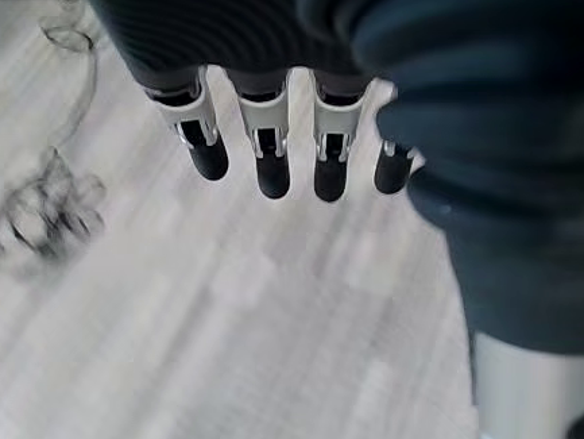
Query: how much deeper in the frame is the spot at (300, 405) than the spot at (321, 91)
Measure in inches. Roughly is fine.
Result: 13 inches.
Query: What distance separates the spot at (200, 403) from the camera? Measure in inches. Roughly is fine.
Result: 20 inches.
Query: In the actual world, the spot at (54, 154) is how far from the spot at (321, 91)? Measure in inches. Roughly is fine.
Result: 32 inches.
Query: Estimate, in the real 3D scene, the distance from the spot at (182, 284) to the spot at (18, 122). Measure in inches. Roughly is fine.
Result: 22 inches.
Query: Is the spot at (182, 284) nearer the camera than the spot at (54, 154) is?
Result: Yes.
